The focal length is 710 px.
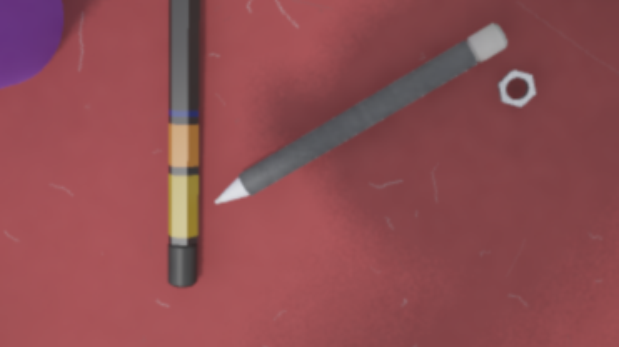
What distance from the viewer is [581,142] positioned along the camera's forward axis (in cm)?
22.2

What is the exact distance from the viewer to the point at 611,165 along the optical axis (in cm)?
22.2

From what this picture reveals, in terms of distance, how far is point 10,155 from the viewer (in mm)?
240

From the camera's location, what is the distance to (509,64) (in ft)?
0.724

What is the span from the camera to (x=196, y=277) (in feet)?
0.767

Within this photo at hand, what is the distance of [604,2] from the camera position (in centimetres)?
21.6

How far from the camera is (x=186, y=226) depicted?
0.228m

